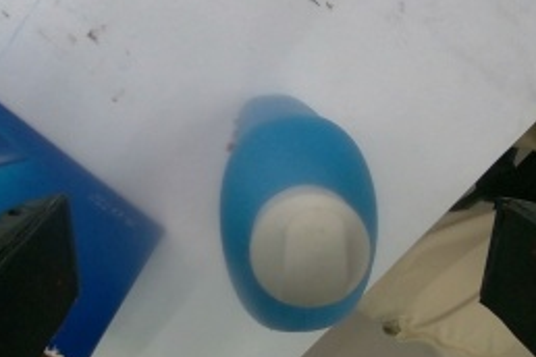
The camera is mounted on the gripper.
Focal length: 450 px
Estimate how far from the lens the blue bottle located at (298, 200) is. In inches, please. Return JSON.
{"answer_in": 4.7}
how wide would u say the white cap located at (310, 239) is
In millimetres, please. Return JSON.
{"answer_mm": 31}
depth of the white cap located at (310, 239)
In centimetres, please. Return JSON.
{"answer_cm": 11.3}
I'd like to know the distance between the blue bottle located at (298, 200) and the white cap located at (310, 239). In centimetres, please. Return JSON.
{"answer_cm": 1.2}
